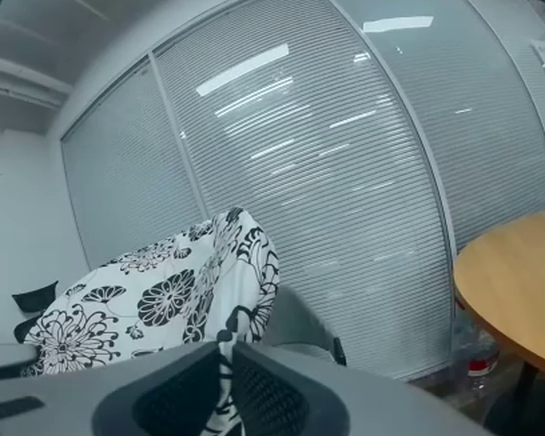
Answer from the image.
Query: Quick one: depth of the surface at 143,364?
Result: 2.2in
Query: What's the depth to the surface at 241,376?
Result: 3.3in
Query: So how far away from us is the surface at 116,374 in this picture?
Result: 1.8in
